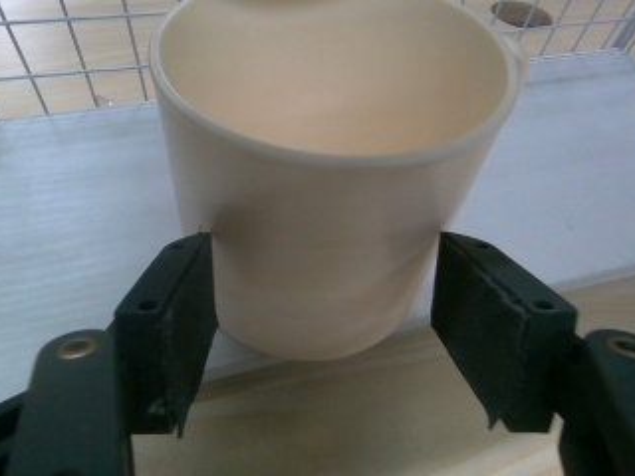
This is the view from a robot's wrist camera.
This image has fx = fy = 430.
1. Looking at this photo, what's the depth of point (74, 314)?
Depth: 0.147 m.
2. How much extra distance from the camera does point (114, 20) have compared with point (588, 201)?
by 0.088 m
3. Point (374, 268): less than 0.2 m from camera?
Yes
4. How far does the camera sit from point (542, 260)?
The depth is 0.185 m.
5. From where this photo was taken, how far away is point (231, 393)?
It's roughly 0.151 m from the lens.
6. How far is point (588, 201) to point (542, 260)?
~0.049 m
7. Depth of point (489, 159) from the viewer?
It's roughly 0.220 m from the lens.
